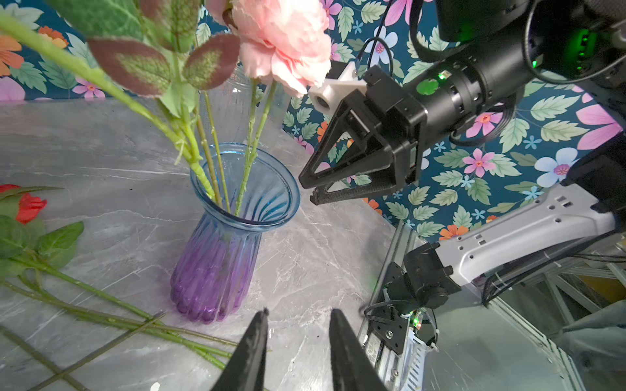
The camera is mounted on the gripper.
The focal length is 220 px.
**Tell me how far into the scene the spot at pixel column 239, row 304 sits, measured from the camera.**
about 30.8 centimetres

**please estimate depth for the spot at pixel column 177, row 255**
about 34.5 centimetres

**distance camera the spot at pixel column 148, row 49**
about 8.6 centimetres

